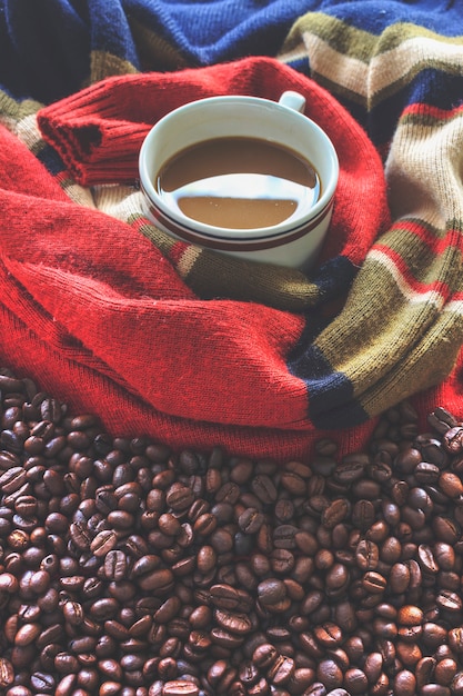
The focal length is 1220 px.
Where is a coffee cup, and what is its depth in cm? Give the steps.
Pixel: (241, 178)
Edge pixels: (141, 149), (332, 205)
Apparent size = √((332 - 141)² + (205 - 149)²) = 199 px
Real size ≈ 8.3 cm
Distance from the camera = focal length × real size / apparent size = 1220 × 8.3 / 199 = 50.9 cm
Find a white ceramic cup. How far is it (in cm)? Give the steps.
Pixel: (248, 125)
Edge pixels: (154, 125), (328, 222)
Apparent size = √((328 - 154)² + (222 - 125)²) = 199 px
Real size ≈ 8.3 cm
Distance from the camera = focal length × real size / apparent size = 1220 × 8.3 / 199 = 50.9 cm
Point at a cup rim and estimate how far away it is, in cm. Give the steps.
Pixel: (228, 230)
Edge pixels: (139, 170), (336, 179)
Apparent size = √((336 - 139)² + (179 - 170)²) = 197 px
Real size ≈ 7.9 cm
Distance from the camera = focal length × real size / apparent size = 1220 × 7.9 / 197 = 48.9 cm
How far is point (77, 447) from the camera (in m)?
0.495
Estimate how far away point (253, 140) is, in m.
0.529
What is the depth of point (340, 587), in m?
0.466
